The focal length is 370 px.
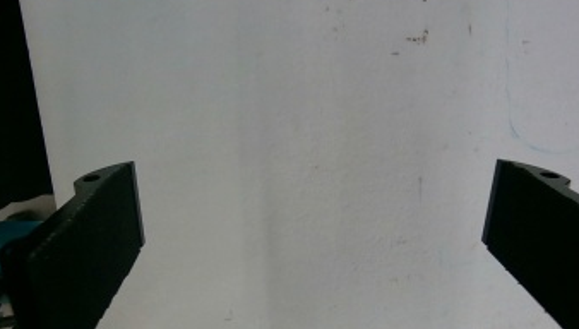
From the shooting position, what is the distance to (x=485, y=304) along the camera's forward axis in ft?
0.91

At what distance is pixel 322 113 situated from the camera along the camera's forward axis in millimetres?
240

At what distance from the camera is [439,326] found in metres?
0.28

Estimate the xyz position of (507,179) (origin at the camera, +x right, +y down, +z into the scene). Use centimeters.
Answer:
(5.3, 0.3, 9.3)

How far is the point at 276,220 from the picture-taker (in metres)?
0.25

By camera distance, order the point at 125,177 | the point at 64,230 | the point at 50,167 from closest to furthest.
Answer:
the point at 64,230 < the point at 125,177 < the point at 50,167

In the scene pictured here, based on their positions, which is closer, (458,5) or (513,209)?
(513,209)

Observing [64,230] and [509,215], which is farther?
[509,215]

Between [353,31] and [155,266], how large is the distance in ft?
0.65

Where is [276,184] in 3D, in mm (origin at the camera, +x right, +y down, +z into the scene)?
(-9, 13, 244)

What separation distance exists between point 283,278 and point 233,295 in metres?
0.04

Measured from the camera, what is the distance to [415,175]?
25.4 cm

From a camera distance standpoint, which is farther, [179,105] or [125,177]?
[179,105]

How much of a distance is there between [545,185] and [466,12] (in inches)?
7.73

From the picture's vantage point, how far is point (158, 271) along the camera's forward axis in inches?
9.66

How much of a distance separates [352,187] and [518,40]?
0.475ft

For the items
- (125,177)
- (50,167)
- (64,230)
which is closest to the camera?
(64,230)

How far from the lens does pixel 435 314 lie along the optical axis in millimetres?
273

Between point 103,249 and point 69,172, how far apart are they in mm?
179

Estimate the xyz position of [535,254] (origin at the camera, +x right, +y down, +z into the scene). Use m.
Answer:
(0.054, 0.020, 0.085)

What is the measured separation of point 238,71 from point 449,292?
212 millimetres

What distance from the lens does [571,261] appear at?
0.248ft

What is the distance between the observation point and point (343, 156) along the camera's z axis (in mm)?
246
